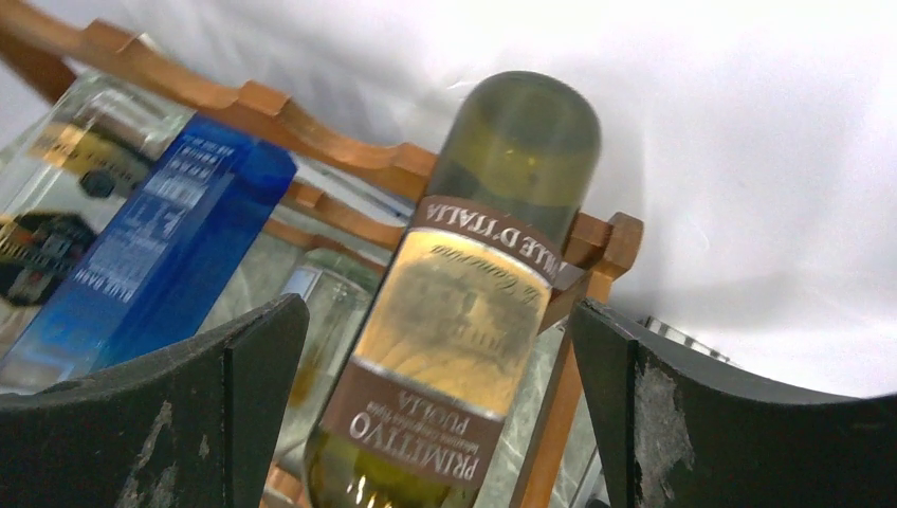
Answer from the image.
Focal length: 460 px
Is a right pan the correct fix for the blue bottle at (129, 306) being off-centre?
no

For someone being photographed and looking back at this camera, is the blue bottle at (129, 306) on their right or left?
right

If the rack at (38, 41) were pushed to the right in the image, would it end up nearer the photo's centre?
yes

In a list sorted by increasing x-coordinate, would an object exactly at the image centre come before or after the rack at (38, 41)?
after

